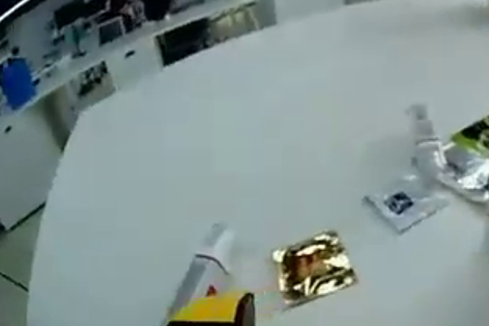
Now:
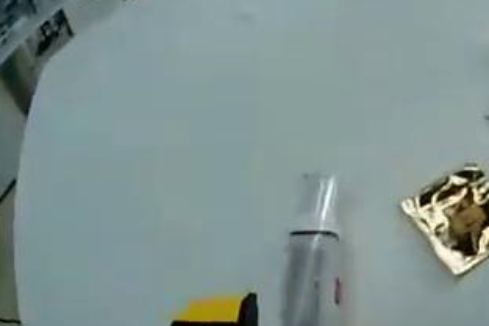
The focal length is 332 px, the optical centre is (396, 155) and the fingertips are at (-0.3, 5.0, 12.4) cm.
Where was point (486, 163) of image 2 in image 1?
[345, 231]
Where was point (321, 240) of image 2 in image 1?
[211, 265]
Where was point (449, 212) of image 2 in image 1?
[299, 263]
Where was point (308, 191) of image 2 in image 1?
[213, 234]
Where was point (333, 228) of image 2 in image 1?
[222, 261]
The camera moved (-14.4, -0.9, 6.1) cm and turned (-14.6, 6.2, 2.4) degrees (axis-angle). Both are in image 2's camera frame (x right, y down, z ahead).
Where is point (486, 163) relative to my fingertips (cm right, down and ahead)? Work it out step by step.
Match in image 1: (345, 231)
Lens distortion: small
With the camera's turn undone = (345, 231) rotated by (14.6, -6.2, -2.4) degrees = (311, 149)
Parallax in x = 311 - 486 = -175 px
Pixels from centre = 311 - 396 = -85 px
Depth = (focal length * move right - pixels from centre * move ahead) / parallax = (332 * (-14.4) - (-85) * 6.1) / (-175) = (-4780.8 - (-518.5)) / (-175) = -4262.3 / (-175) = 24.4 cm
Right of the camera: about 6.8 cm
Down from the camera: about 0.5 cm
Offset = (right, down, depth) - fingertips = (6.8, 0.5, 24.4) - (-0.3, 5.0, 12.4) = (7.1, -4.5, 12.0) cm
If I closed now, would that point be between the fingertips? no
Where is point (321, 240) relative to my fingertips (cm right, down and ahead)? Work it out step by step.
Match in image 1: (211, 265)
Lens distortion: too large to triangulate
Depth by eye: about 17.4 cm
Right of the camera: about -4.1 cm
Down from the camera: about 4.7 cm
Offset = (right, down, depth) - fingertips = (-4.1, 4.7, 17.4) - (-0.3, 5.0, 12.4) = (-3.8, -0.3, 5.0) cm
If I closed now, would that point be between the fingertips? no
